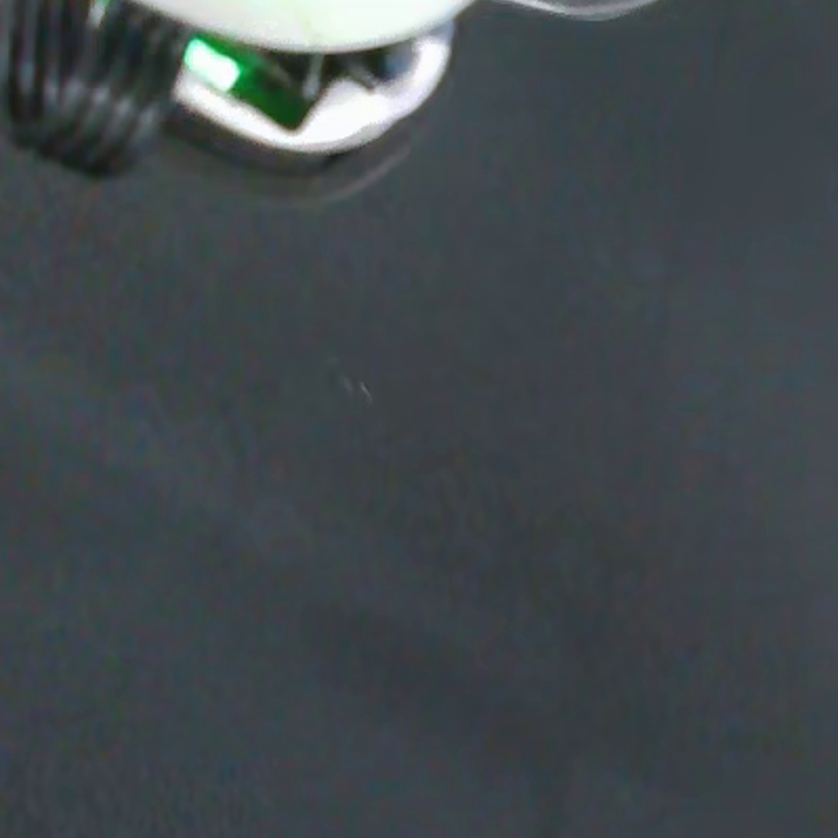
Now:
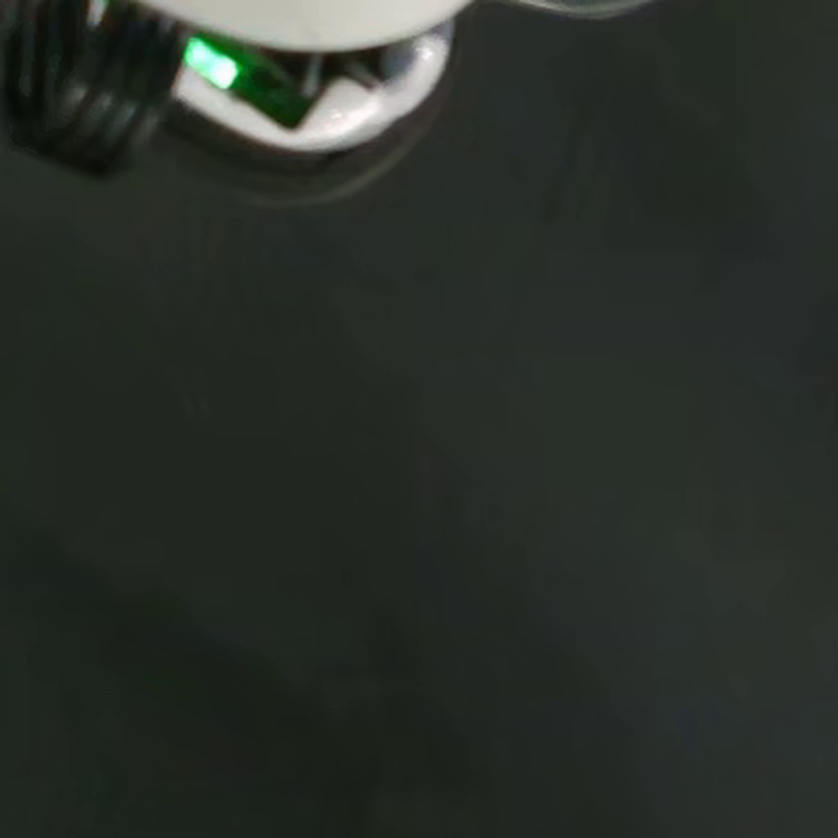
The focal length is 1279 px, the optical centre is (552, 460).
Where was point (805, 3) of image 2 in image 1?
out of view
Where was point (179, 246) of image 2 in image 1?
[321, 230]
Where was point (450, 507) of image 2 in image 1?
[619, 473]
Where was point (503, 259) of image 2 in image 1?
[647, 217]
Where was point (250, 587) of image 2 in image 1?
[425, 565]
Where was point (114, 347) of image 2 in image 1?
[267, 334]
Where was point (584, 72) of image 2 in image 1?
[712, 21]
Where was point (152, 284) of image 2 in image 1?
[298, 269]
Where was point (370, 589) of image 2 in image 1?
[546, 561]
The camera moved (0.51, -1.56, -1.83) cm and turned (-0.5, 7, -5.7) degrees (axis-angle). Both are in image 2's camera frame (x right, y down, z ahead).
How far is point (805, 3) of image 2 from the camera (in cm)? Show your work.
Same point in image 1: out of view, so can't triangulate
Depth ≈ 85.0 cm
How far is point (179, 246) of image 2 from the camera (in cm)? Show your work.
Same point in image 1: (321, 230)
Lens distortion: small
With the camera's turn undone = (321, 230) rotated by (0.5, -7, 5.7) degrees = (181, 181)
Parallax in y = 181 − 246 = -65 px
Pixels from centre = 181 − 460 = -279 px
Depth = (focal length × move down − pixels from centre × move ahead) / parallax = (1279 × (-1.56) − (-279) × (-1.83)) / (-65) = (-1995.24 − 510.57) / (-65) = -2505.81 / (-65) = 38.6 cm
